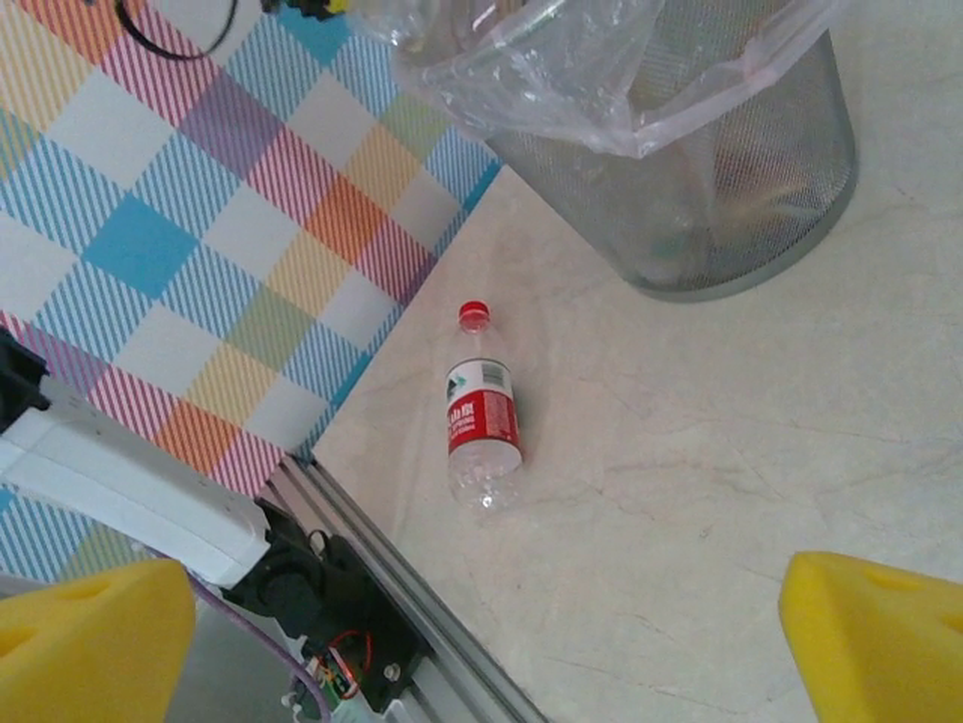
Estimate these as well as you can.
How big is the gap between the gripper tips and the red-labelled bottle at 483,422?
A. 87 cm
B. 41 cm
B. 41 cm

